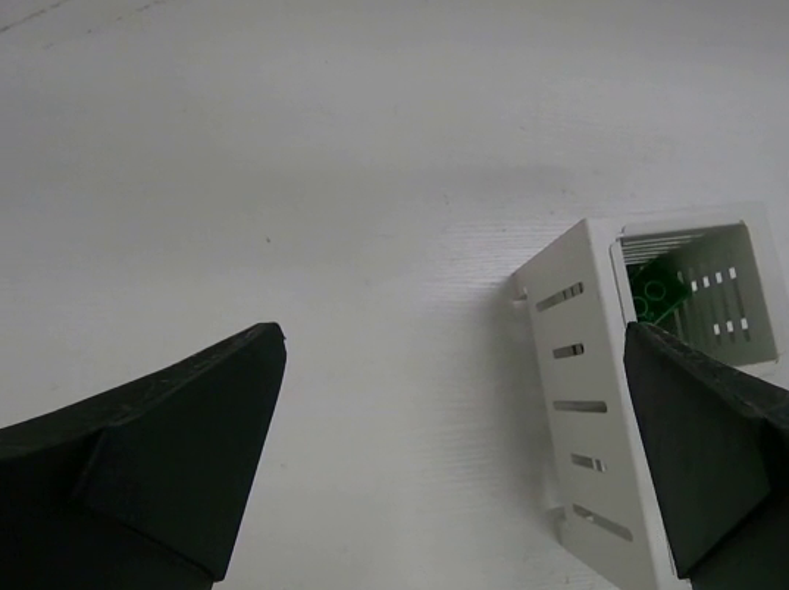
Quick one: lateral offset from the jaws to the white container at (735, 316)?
Close to 15.3 cm right.

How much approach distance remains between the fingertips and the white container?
Something like 10.0 cm.

